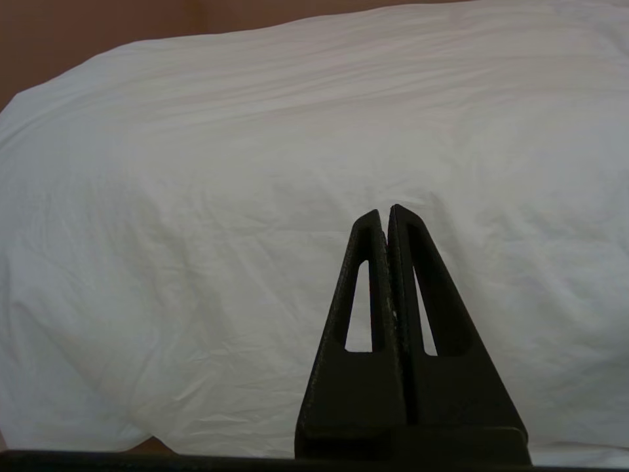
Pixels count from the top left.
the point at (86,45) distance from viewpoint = 68.7 inches
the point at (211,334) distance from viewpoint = 19.8 inches
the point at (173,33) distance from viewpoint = 90.1 inches
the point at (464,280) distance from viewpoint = 16.8 inches
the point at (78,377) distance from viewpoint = 22.7 inches
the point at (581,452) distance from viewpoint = 17.2 inches
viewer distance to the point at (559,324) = 15.8 inches
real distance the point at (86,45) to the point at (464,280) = 73.1 inches
